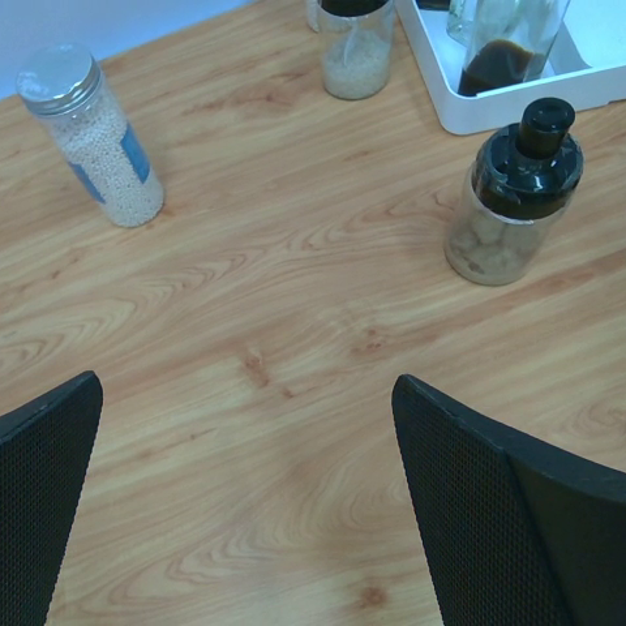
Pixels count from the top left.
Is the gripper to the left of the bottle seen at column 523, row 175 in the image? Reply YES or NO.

YES

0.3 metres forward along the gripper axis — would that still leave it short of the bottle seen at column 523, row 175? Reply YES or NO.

NO

